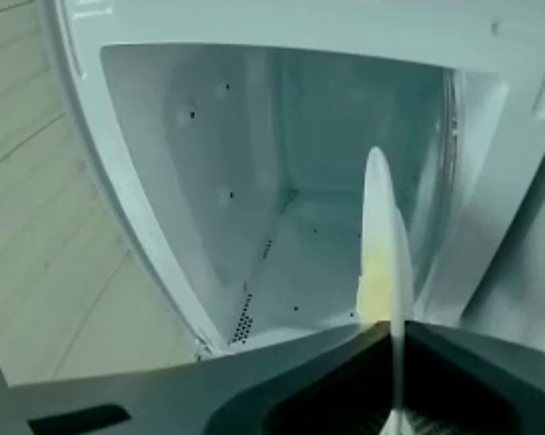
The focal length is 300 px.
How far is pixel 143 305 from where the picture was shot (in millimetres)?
3000

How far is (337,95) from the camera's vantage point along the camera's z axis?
0.36 metres

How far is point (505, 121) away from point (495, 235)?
69 millimetres

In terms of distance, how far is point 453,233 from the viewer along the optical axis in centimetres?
14.0

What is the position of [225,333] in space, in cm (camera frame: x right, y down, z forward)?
(-4.9, 11.1, 30.5)

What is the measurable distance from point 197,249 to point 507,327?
22.6 cm

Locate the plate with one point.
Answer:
(377, 235)

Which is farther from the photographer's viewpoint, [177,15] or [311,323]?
[311,323]

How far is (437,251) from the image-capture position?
6.45 inches

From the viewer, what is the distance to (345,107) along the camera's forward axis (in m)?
0.36

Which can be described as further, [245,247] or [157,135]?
[245,247]

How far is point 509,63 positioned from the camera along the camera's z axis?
7.5 centimetres

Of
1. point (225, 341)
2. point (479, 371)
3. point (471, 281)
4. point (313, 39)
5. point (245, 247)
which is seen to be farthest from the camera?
point (245, 247)

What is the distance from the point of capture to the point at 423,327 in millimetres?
94

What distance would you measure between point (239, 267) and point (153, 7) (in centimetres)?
26.7

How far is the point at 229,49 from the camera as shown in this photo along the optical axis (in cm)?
25.6

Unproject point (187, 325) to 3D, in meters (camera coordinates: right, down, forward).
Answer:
(-0.083, 0.101, 0.301)

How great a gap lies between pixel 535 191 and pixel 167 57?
22.5cm
